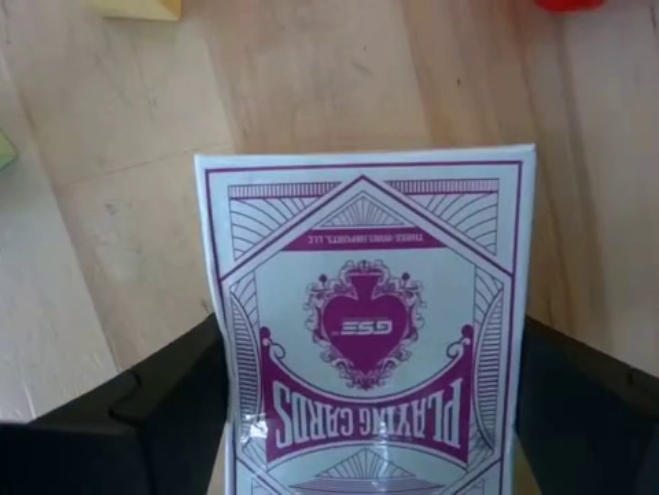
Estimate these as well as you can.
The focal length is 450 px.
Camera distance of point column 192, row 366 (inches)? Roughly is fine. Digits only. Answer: 3
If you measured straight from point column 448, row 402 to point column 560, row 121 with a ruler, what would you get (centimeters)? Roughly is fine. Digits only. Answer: 6
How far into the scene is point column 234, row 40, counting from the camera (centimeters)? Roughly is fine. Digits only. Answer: 9
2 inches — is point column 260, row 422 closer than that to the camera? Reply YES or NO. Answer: NO
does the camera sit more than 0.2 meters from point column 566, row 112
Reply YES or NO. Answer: NO
